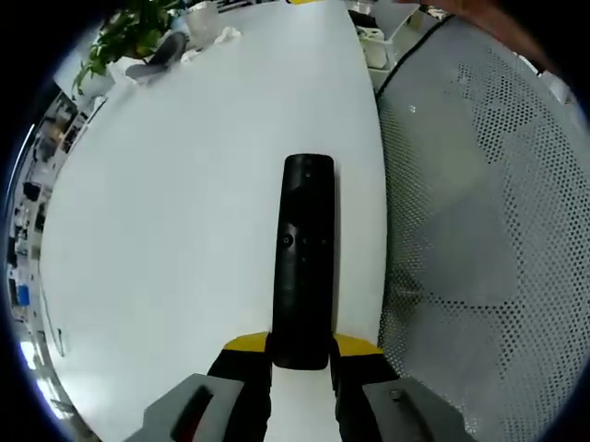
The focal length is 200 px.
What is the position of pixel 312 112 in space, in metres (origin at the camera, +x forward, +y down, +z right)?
(0.163, -0.122, 0.006)

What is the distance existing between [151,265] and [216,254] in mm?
75

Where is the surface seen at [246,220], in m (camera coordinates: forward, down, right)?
(0.141, -0.013, -0.045)

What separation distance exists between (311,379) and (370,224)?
0.405ft

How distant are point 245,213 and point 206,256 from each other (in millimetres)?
46

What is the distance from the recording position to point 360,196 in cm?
14.2

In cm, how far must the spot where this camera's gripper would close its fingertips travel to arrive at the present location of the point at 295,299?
2.3

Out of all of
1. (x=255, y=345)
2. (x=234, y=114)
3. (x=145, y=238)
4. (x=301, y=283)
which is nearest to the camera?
(x=255, y=345)

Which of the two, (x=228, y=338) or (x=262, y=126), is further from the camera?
(x=262, y=126)

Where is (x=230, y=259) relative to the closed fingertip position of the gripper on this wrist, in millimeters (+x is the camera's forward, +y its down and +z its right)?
(11, -34, -54)

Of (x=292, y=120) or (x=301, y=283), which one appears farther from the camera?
(x=292, y=120)

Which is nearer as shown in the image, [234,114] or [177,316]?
[177,316]

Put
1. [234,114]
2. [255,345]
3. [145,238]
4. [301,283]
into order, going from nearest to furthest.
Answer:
1. [255,345]
2. [301,283]
3. [145,238]
4. [234,114]

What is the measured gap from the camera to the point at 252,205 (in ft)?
0.472

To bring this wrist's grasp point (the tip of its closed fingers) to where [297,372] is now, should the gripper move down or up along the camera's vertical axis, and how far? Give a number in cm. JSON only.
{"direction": "down", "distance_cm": 4.7}

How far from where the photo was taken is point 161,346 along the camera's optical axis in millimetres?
120

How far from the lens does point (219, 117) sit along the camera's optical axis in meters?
0.168

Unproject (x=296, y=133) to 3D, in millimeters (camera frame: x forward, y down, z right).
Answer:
(157, -94, -9)

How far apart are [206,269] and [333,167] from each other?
120 millimetres

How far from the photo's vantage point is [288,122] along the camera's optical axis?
161 mm

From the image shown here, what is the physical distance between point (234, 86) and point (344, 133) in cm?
16.4

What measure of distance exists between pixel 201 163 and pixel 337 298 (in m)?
0.167

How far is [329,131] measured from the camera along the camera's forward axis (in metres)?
0.157

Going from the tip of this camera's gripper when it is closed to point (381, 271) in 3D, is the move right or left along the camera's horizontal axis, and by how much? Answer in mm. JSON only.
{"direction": "right", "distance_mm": 56}

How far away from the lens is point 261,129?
16.0cm

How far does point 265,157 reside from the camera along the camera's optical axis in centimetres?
15.3

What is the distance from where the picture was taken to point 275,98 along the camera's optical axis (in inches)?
6.69
